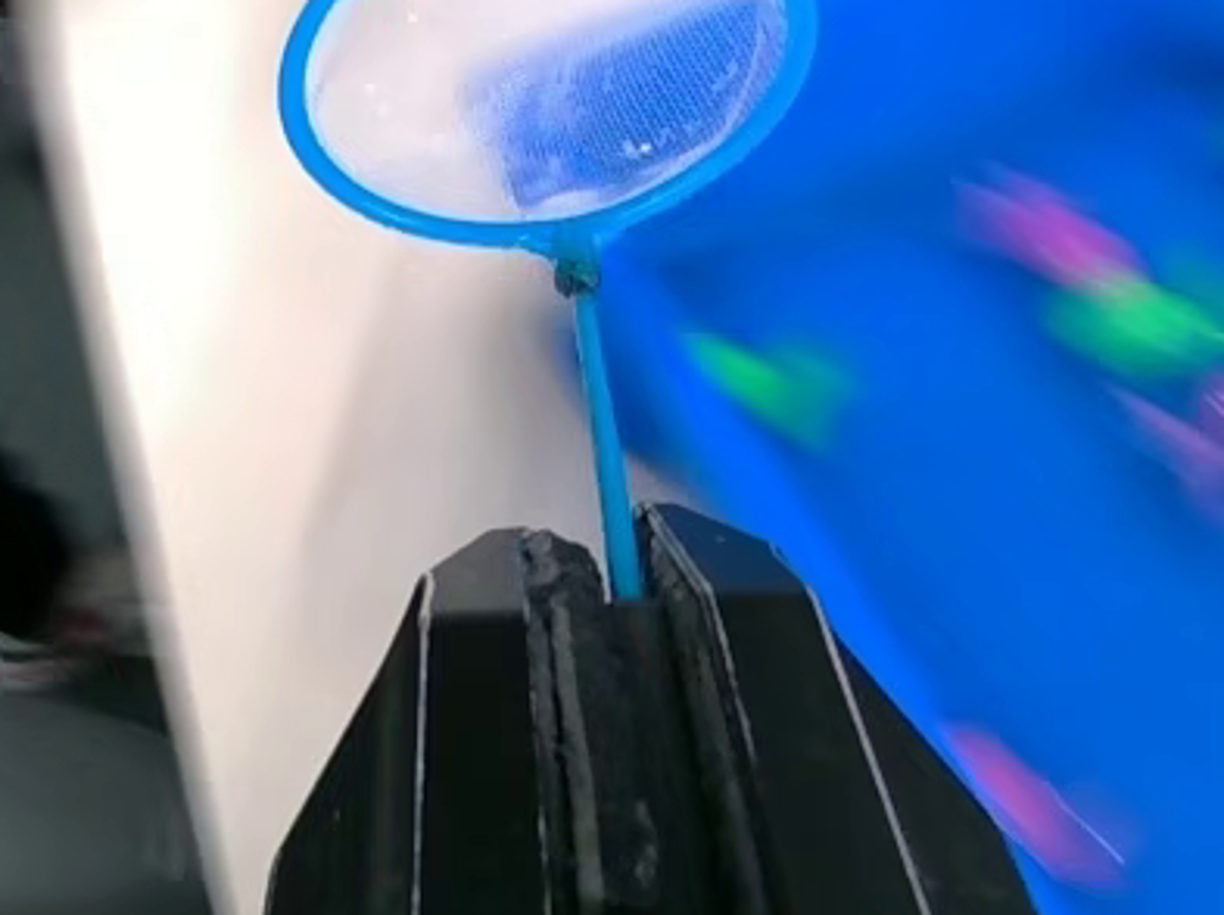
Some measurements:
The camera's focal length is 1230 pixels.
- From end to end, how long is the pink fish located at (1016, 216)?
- approx. 4.2 centimeters
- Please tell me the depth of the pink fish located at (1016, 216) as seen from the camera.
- approx. 28.7 centimeters
